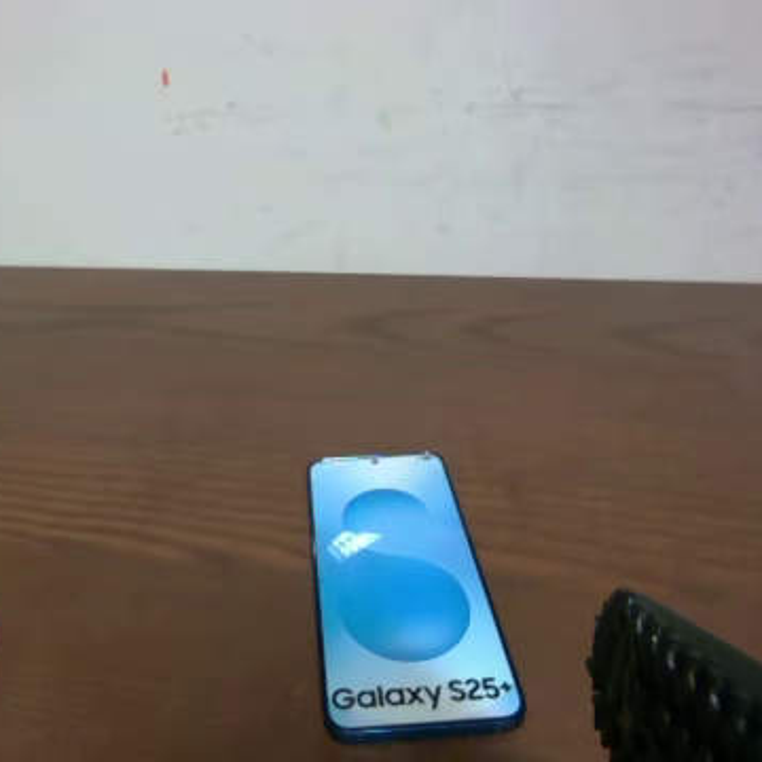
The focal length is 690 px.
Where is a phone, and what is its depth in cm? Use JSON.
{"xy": [413, 659], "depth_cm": 27.0}
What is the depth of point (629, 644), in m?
0.086
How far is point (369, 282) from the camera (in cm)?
59.5
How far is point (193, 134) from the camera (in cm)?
57.0
